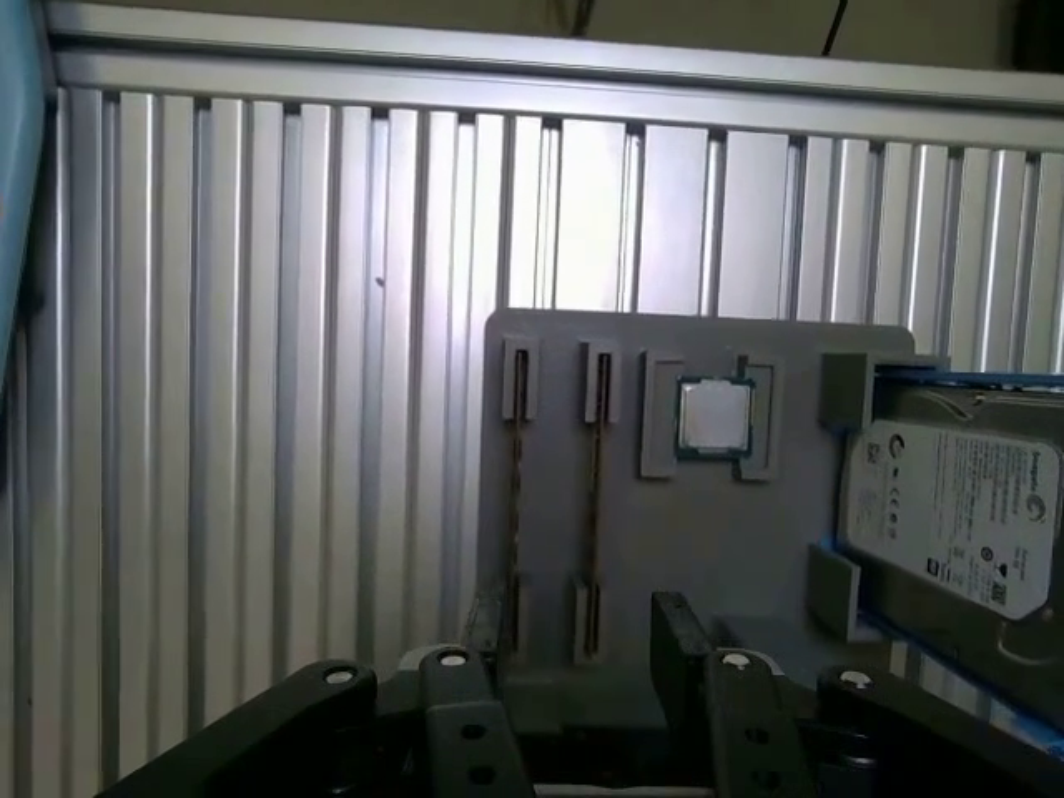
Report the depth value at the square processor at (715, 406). 29.8 cm.
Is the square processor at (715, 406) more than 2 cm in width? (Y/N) Y.
